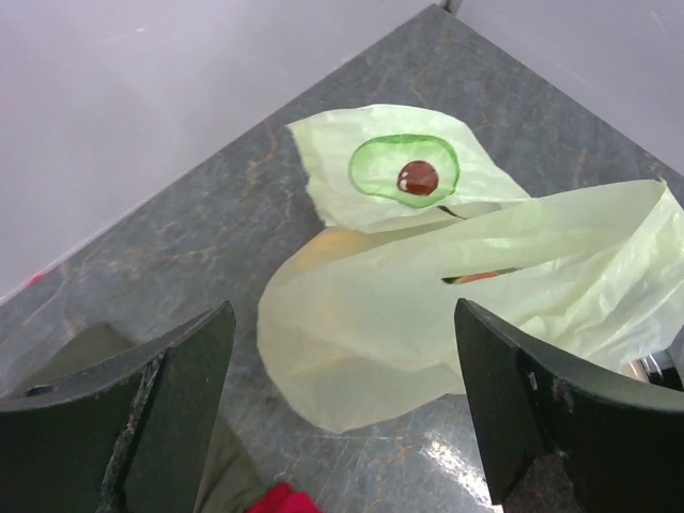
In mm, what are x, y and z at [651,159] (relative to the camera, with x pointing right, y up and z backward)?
(490, 159, -669)

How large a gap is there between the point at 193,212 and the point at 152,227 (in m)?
0.050

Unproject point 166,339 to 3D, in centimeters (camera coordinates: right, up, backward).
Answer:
(-4.5, -2.0, -10.4)

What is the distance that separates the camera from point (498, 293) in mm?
201

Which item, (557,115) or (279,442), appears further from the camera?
(557,115)

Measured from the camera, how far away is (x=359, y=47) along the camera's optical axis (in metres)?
0.651

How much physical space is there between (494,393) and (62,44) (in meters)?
0.376

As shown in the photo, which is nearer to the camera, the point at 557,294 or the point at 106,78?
the point at 557,294

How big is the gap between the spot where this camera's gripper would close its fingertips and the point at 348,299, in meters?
0.115

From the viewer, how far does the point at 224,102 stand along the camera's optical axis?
49.2cm

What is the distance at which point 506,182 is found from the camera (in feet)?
0.773

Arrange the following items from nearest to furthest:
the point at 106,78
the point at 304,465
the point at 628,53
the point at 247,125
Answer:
1. the point at 106,78
2. the point at 304,465
3. the point at 247,125
4. the point at 628,53

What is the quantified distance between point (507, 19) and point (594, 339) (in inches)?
28.60

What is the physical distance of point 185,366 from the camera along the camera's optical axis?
10.2cm

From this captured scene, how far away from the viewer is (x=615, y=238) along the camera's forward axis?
0.597 feet

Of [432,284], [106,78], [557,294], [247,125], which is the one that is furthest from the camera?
[247,125]

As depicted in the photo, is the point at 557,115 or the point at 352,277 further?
the point at 557,115

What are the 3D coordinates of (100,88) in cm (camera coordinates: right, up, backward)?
(-21.3, 14.7, -35.7)

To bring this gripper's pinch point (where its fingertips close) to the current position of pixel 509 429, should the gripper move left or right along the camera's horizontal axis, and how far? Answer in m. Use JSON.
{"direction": "right", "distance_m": 0.039}

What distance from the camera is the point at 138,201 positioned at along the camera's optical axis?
1.602 ft

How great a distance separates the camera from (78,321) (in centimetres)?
42.8

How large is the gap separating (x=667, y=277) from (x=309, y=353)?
0.225 metres

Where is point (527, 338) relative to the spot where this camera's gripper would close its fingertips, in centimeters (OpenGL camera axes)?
(4.8, -0.2, 4.1)

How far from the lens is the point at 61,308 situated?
1.411 feet

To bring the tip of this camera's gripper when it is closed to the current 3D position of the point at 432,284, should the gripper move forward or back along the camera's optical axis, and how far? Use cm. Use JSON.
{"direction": "forward", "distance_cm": 7.6}

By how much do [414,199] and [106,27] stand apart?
291 millimetres

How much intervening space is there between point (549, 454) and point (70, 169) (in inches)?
17.60
